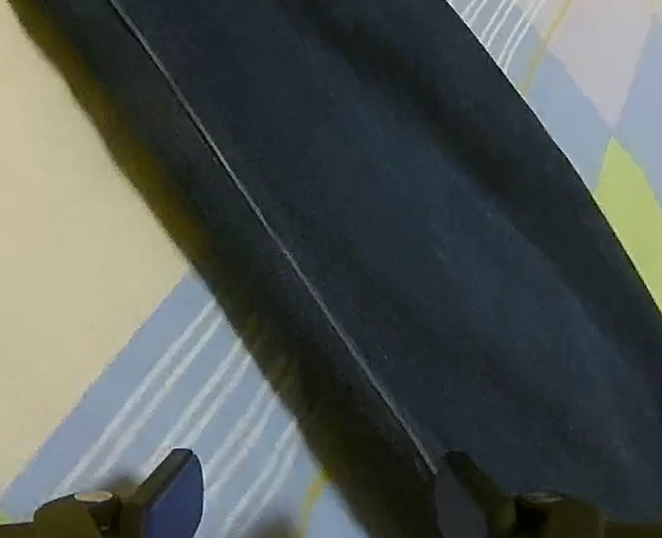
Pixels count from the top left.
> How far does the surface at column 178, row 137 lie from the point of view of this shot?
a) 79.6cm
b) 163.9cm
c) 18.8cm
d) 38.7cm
c
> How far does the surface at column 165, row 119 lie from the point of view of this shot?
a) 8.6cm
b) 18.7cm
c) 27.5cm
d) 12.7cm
b
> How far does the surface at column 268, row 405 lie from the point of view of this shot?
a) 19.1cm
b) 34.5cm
a
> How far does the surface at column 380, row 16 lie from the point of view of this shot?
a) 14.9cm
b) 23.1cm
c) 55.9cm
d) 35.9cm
b
